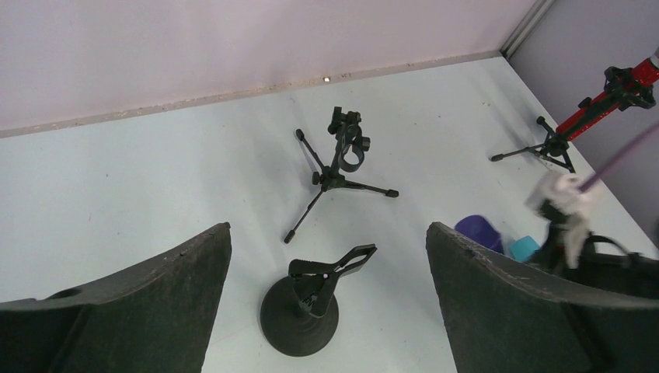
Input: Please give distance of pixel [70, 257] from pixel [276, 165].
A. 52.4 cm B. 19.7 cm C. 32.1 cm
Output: C. 32.1 cm
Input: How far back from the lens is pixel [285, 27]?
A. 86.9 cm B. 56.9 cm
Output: B. 56.9 cm
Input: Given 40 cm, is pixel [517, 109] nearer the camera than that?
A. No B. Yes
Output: A. No
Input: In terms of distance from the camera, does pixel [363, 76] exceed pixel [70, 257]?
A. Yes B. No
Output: A. Yes
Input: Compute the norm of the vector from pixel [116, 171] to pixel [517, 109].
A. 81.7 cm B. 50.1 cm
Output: A. 81.7 cm
